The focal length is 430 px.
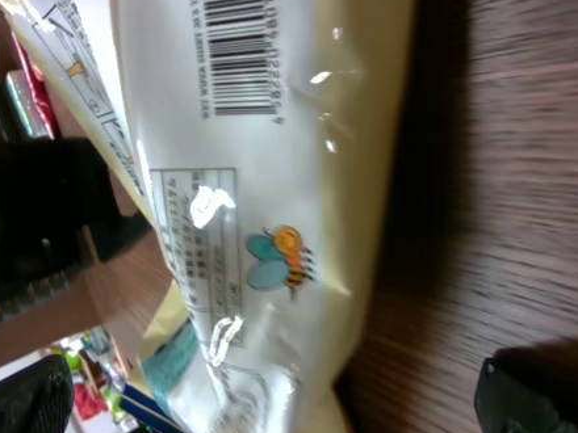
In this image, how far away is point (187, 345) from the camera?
0.159 meters

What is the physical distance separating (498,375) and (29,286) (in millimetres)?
189

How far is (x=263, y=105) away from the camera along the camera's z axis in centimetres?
7.5

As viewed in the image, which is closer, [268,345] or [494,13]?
[494,13]

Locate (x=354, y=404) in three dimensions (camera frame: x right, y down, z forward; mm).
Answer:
(23, 66, 150)

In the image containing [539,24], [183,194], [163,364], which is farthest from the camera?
[163,364]

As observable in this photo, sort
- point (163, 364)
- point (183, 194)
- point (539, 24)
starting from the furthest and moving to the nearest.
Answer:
1. point (163, 364)
2. point (183, 194)
3. point (539, 24)

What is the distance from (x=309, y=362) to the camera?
0.311 feet

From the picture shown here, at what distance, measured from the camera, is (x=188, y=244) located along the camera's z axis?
0.303ft

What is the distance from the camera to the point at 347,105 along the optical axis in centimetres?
7.1

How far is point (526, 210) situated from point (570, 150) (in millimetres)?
13

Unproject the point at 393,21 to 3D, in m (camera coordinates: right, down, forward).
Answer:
(0.017, -0.032, 0.070)

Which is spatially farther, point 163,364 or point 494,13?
point 163,364

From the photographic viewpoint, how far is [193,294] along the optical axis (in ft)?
0.320

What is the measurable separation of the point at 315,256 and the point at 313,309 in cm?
1.3

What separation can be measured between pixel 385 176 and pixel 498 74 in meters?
0.025

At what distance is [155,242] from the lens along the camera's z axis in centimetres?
29.5

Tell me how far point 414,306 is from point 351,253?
3.4 centimetres

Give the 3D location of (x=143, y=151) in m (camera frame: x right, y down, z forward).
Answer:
(-0.030, -0.013, 0.087)

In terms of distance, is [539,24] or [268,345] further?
[268,345]

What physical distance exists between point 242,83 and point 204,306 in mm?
51

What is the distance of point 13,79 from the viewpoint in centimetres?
45.3

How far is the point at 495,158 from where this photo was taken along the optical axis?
7.7 cm
